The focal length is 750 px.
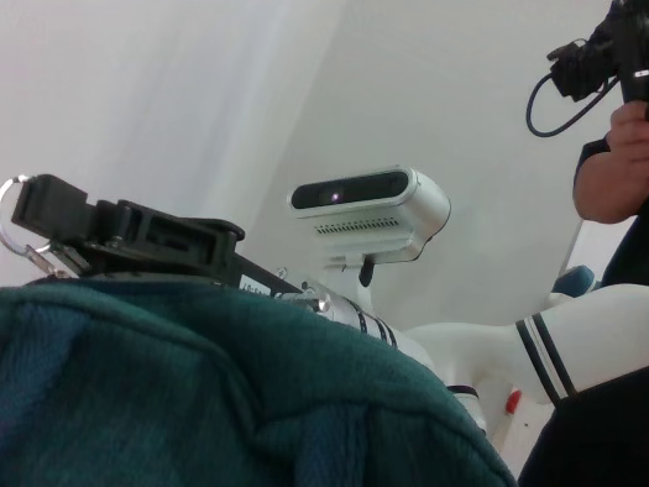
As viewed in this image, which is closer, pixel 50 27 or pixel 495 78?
pixel 50 27

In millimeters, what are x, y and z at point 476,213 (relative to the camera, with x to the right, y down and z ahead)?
(304, -61, 1500)

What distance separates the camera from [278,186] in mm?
1491

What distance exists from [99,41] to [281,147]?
0.749m

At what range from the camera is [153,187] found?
100.3 cm

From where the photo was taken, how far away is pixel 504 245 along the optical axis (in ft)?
4.950

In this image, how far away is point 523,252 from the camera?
1.511 metres

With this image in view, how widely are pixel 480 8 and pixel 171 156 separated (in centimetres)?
74.0

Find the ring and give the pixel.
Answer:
(4, 209)

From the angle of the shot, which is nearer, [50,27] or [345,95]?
[50,27]

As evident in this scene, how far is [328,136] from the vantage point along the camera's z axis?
148.5cm

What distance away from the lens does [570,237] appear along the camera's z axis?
4.941 ft

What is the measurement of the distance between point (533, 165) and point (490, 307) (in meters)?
0.297

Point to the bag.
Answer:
[198, 417]

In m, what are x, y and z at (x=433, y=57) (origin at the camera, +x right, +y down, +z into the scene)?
(0.211, -0.361, 1.461)

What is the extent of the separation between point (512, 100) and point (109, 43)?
0.921 metres

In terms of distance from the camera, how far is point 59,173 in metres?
0.777

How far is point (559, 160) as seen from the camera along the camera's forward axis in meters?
1.489
